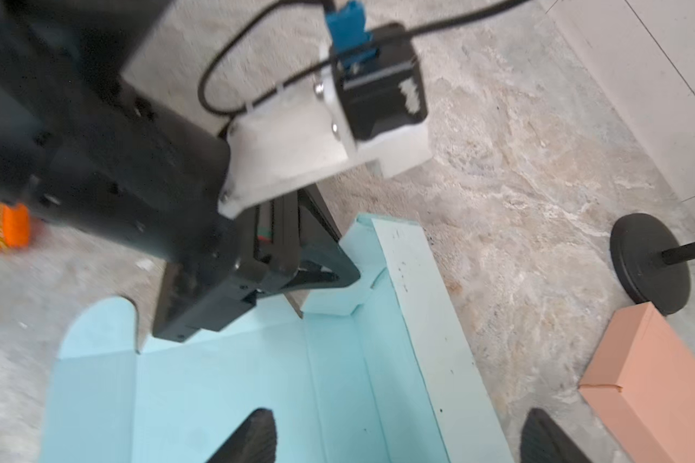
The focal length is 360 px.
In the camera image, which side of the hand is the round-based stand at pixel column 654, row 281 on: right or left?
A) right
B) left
A
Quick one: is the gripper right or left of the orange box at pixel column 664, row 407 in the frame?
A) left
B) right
A
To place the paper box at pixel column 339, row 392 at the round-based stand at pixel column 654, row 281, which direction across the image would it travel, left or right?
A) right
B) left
A
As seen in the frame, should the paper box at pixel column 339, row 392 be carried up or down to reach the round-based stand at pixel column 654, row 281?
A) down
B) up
B
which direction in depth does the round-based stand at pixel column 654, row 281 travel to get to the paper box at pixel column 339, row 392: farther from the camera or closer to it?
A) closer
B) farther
A
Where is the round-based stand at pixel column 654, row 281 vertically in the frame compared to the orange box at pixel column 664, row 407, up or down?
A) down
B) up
B
